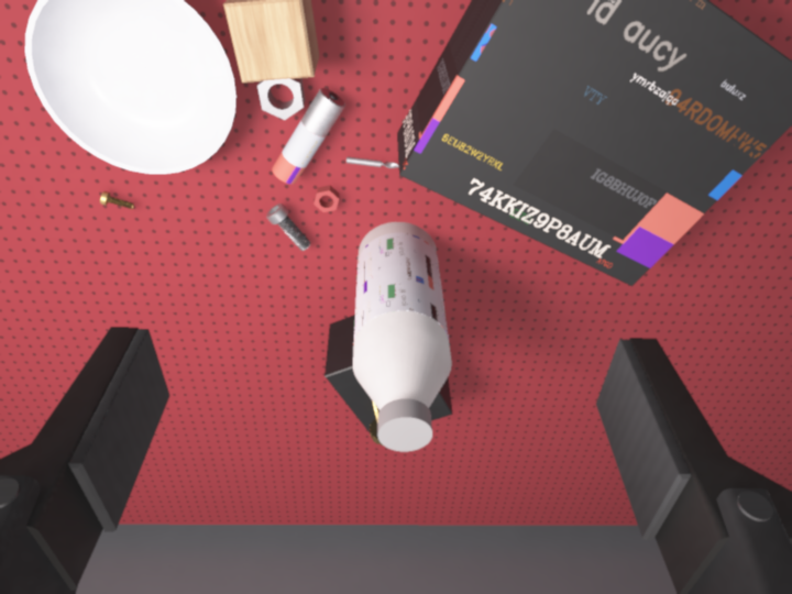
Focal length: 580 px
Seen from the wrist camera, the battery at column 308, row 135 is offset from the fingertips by 5 centimeters left.
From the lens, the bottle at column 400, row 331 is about 34 centimeters away.
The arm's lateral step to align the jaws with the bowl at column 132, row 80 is 16 centimeters left.
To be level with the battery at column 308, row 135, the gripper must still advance 27 centimeters.
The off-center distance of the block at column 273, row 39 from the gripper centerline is 6 centimeters left.
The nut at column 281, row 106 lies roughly 29 centimeters from the fingertips.
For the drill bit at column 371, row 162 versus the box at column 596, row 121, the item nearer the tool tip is the box.
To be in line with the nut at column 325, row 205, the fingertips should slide 5 centimeters left.
